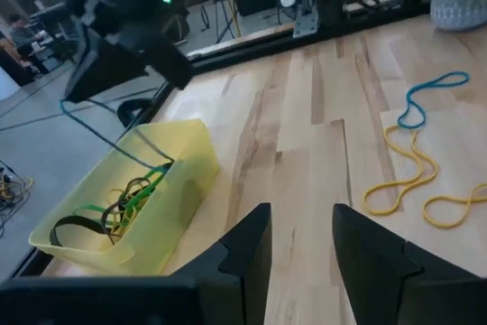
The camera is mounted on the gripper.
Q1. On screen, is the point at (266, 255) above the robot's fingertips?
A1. no

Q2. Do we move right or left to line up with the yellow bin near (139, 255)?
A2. left

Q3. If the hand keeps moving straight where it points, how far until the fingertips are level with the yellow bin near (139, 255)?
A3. 120 mm

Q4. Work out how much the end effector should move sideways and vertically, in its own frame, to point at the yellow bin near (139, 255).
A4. left by 133 mm, then down by 109 mm

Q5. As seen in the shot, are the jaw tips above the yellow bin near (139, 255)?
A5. yes

